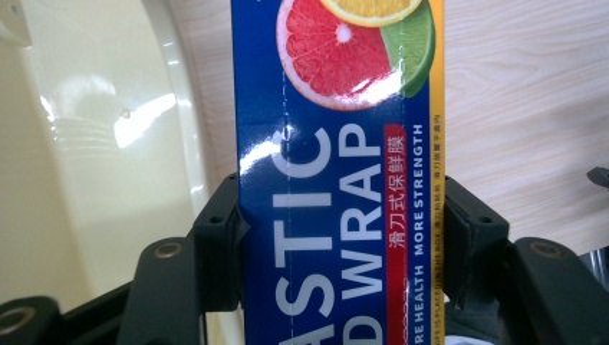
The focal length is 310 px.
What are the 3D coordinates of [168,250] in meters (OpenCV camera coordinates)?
(-0.030, 0.017, 0.068)

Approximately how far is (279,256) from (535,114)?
405 mm

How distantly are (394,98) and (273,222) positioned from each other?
0.043 m

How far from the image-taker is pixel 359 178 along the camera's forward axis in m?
0.079

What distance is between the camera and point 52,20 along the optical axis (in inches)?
10.69

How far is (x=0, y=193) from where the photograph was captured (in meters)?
0.221

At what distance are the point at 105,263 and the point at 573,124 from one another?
21.29 inches

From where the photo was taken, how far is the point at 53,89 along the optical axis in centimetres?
27.7

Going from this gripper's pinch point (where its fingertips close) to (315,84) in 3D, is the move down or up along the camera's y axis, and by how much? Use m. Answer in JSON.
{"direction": "up", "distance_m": 0.030}

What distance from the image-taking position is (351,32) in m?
0.076

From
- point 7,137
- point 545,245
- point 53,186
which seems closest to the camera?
point 545,245

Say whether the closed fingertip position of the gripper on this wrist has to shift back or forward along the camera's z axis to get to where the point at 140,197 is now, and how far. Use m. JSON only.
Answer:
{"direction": "forward", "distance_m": 0.184}

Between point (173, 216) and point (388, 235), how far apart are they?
27.2cm

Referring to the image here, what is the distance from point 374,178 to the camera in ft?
0.259

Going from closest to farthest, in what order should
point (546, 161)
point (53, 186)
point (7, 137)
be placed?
point (7, 137), point (53, 186), point (546, 161)

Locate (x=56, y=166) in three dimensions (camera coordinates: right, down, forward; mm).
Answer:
(-223, -6, 278)

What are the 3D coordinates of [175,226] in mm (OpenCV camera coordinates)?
(-127, 53, 307)

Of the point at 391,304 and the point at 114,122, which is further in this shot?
the point at 114,122

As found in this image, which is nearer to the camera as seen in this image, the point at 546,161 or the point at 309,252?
the point at 309,252

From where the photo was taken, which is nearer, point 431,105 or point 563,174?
point 431,105

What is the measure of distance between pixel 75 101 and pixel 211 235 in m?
0.292

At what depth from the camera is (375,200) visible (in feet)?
0.260

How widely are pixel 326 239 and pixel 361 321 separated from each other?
0.076 ft

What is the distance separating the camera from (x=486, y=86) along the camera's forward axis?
13.67 inches

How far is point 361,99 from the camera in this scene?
77 millimetres

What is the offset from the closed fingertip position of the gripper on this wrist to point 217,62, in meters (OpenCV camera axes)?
(-0.093, -0.113, 0.185)

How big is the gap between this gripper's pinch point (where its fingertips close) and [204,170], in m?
0.212
